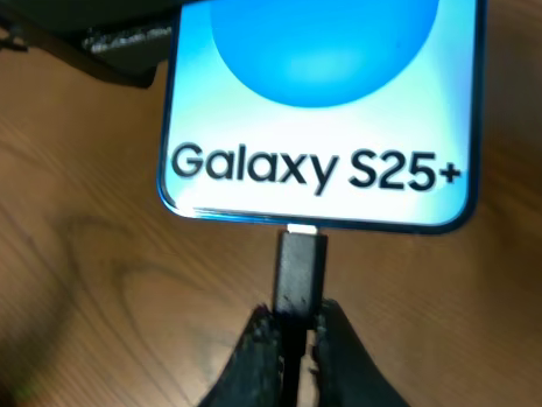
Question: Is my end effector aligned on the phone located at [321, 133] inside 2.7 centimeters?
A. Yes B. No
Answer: B

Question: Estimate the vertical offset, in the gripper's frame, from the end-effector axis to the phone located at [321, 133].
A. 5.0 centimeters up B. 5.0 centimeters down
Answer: A

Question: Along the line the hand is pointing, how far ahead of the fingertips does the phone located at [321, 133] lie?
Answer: 0.8 centimeters

